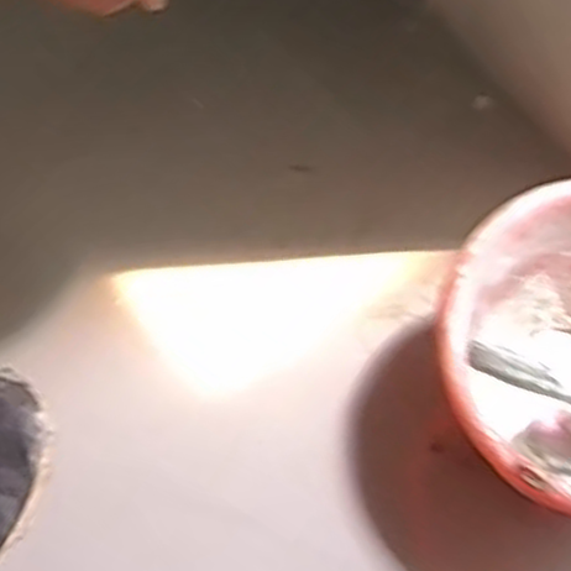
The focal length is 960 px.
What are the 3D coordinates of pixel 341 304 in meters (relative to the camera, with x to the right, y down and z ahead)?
(0.049, 0.017, 0.821)

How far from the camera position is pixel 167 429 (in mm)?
767

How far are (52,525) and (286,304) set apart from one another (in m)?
0.258

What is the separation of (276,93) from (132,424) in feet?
1.145

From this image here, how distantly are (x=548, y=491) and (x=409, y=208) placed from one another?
357mm

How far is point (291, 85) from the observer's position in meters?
0.925

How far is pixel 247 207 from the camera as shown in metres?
0.872

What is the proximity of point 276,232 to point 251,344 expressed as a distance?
0.367 ft

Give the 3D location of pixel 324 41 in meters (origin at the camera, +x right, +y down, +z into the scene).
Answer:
(0.039, -0.241, 0.953)

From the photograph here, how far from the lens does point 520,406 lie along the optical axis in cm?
75.1

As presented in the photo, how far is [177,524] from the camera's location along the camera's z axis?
72.8 centimetres

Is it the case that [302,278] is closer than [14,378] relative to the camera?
No

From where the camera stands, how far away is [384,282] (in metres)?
0.825

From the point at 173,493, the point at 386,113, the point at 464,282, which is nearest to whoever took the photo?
the point at 464,282

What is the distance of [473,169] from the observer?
2.863 feet

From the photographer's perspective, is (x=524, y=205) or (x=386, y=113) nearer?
(x=524, y=205)

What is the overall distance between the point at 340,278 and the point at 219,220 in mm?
123

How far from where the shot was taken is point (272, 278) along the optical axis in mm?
836

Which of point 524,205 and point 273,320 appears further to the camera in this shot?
point 273,320

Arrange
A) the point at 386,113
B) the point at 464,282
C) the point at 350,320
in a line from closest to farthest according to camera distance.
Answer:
the point at 464,282
the point at 350,320
the point at 386,113

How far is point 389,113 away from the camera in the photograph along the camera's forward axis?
91.5cm

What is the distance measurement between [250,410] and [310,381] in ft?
0.183

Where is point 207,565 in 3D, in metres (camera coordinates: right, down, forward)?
(-0.058, 0.207, 0.708)
